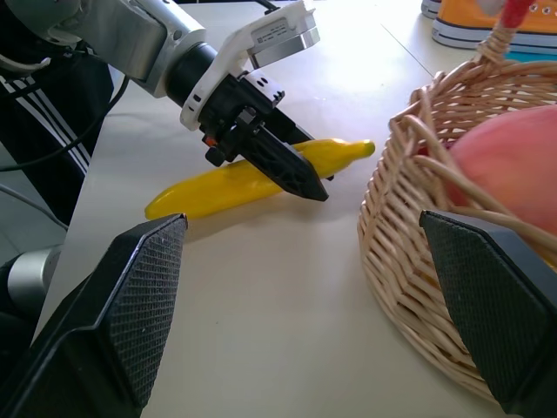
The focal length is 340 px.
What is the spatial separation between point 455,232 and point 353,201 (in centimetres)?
19.5

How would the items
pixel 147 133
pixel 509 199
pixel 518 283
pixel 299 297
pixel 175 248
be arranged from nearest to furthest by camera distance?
pixel 518 283, pixel 175 248, pixel 509 199, pixel 299 297, pixel 147 133

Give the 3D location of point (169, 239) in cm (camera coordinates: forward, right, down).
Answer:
(8.7, -2.7, 0.8)

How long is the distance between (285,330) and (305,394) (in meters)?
0.037

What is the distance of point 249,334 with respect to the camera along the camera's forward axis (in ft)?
0.669

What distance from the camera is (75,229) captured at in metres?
0.262

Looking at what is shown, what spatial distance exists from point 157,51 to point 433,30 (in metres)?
0.459

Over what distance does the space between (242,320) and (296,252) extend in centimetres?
6.1

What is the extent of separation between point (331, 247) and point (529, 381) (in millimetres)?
184

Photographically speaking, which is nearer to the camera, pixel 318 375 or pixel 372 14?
pixel 318 375

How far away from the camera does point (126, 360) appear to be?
6.2cm

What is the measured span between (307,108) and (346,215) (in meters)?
0.164

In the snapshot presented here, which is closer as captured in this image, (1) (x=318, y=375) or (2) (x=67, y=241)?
(1) (x=318, y=375)

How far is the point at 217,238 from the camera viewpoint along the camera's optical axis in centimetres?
25.0

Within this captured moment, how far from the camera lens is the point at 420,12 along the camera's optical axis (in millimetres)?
617

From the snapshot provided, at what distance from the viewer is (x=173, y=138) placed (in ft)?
1.100

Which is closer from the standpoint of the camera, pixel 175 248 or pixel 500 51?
pixel 175 248

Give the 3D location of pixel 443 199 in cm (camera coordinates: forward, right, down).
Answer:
(14.5, 7.2, -0.4)

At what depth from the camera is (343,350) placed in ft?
0.643

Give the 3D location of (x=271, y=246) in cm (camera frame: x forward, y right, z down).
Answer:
(24.5, -0.2, 2.7)

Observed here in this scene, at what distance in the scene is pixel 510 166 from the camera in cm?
16.2

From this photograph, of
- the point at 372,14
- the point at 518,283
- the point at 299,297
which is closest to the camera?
the point at 518,283

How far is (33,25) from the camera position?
224 millimetres
